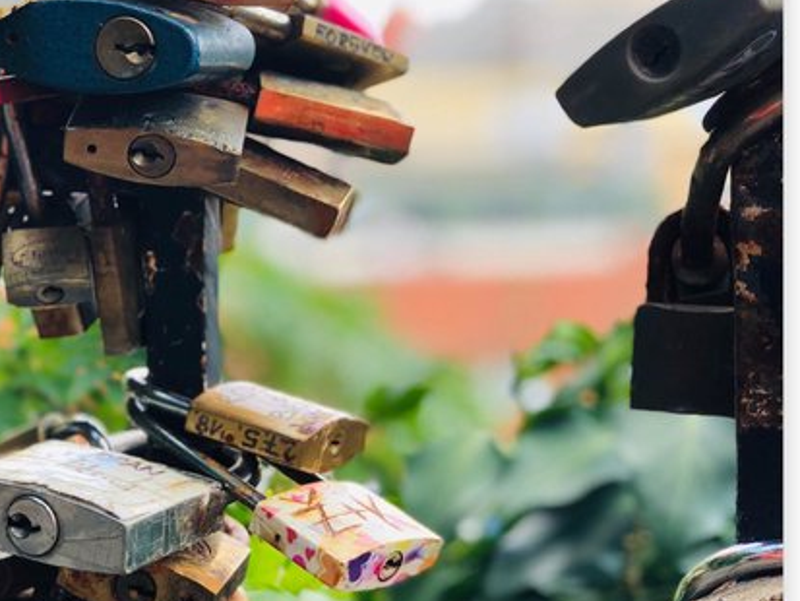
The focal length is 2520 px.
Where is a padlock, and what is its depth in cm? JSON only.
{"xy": [312, 518], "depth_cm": 56.3}
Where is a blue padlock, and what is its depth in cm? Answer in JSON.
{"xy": [119, 43], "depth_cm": 56.9}
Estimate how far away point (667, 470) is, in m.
0.82
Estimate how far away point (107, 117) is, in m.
0.58
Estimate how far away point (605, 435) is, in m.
0.85
